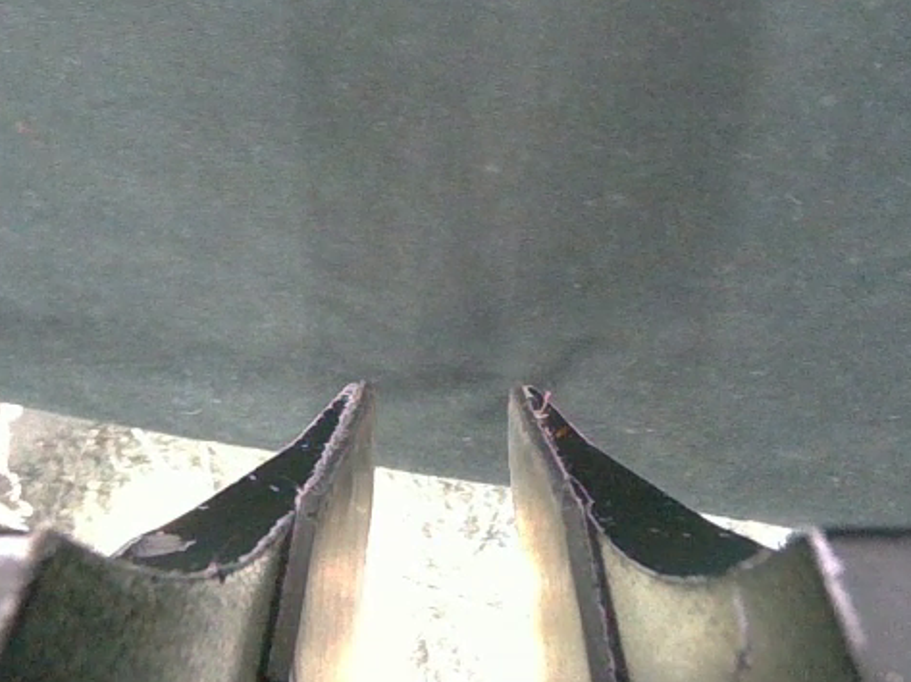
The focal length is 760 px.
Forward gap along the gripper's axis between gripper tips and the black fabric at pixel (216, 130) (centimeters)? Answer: 5.1
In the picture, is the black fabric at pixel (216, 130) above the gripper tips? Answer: yes
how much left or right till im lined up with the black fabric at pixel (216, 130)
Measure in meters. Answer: left by 0.048
